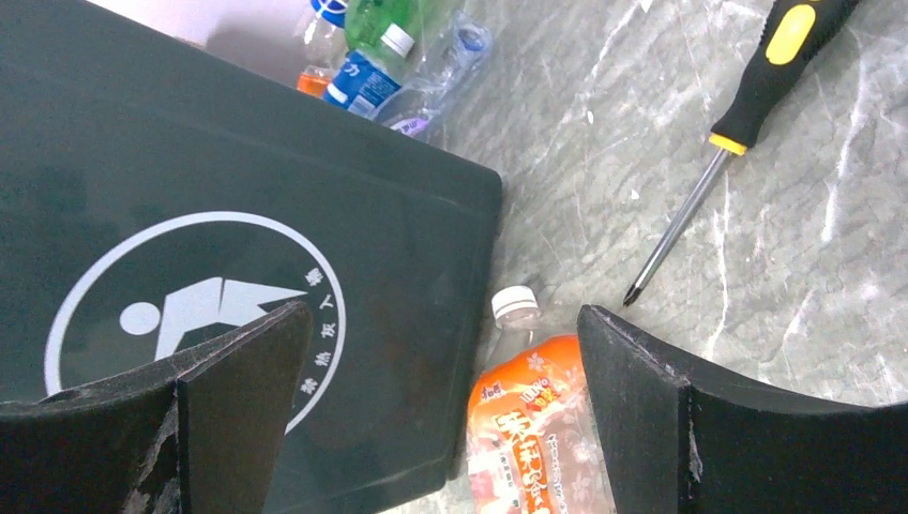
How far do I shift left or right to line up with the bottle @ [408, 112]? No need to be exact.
5 cm left
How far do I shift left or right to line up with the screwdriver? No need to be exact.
15 cm right
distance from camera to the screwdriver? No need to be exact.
20 cm
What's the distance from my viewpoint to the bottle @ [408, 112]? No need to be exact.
45 cm
